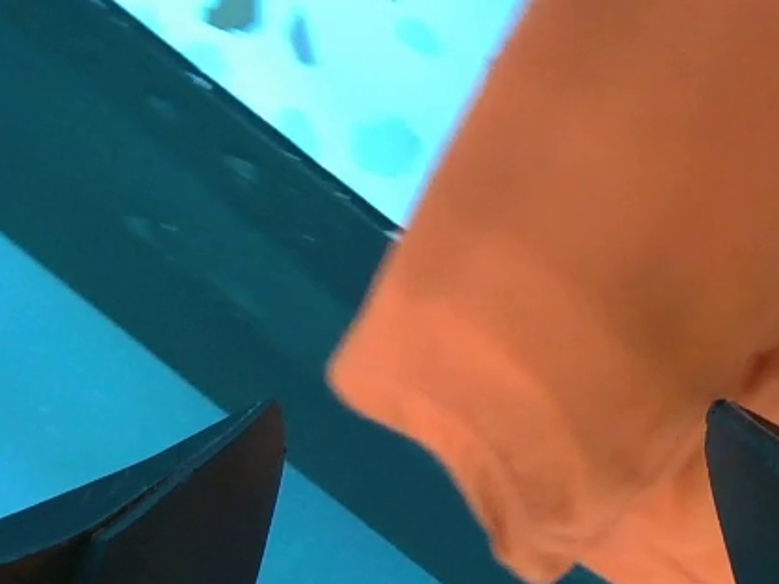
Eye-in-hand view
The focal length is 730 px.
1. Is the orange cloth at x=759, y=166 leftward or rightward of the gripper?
right
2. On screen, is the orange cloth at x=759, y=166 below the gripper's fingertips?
no
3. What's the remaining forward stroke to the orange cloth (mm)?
36 millimeters
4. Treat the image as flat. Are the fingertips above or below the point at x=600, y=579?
above
